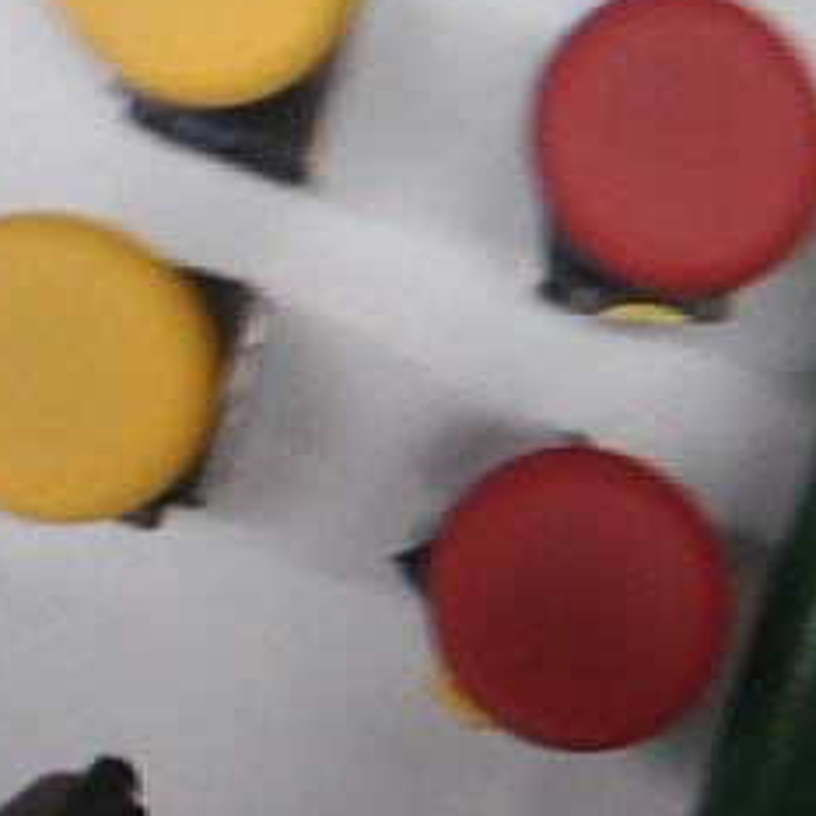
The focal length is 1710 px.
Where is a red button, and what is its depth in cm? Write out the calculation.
Location: (576, 576)
Opposite edges: (453, 515), (707, 684)
Span in the image = √((707 − 453)² + (684 − 515)²) = 305 px
Actual span ≈ 3.8 cm
Distance = focal length × actual span / span in the image = 1710 × 3.8 / 305 = 21.3 cm
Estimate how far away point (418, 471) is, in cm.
28.6
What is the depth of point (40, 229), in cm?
20.8
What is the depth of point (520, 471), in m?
0.21
